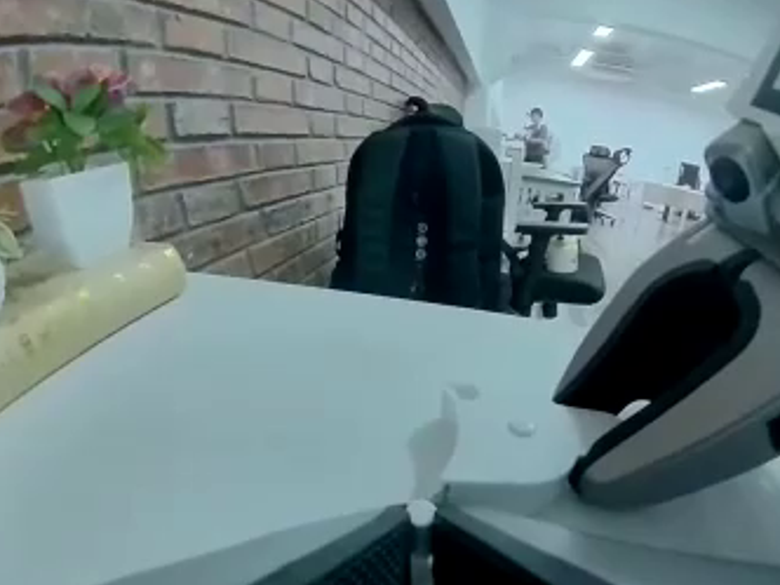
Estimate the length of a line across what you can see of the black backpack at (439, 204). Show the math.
Real span ≈ 30.6 cm
Edges: (346, 191), (505, 214)
Span in pixels = √((505 − 346)² + (214 − 191)²) = 161 px
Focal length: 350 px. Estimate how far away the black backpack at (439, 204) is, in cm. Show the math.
Distance = focal length × real span ÷ span in pixels = 350 × 30.6 ÷ 161 = 66.5 cm
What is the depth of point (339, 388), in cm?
18.1
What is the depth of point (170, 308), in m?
0.244
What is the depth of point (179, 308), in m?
0.245
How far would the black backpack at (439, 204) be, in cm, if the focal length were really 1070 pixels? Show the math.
Distance = focal length × real span ÷ span in pixels = 1070 × 30.6 ÷ 161 = 203.4 cm
